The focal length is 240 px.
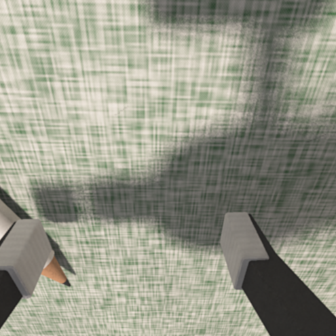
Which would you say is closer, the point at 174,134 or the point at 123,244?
the point at 174,134

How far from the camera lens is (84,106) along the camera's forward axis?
91mm

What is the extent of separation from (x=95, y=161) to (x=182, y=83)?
1.91 inches

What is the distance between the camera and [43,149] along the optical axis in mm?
99

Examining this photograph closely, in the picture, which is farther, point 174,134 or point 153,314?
point 153,314

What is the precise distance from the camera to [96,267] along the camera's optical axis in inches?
5.49

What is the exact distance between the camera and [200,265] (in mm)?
141

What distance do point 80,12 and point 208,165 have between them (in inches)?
2.85

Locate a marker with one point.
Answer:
(0, 221)

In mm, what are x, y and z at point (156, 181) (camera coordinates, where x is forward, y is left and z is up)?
(109, 5, -6)

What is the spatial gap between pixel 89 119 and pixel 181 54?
4.2 cm

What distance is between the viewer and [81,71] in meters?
0.09

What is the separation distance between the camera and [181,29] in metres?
0.08

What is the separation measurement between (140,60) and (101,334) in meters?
0.20

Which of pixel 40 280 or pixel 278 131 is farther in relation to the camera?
pixel 40 280

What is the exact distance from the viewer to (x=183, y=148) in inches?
3.99

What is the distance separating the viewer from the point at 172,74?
86mm

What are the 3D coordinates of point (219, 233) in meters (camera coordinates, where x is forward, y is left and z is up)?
(0.128, -0.027, -0.035)
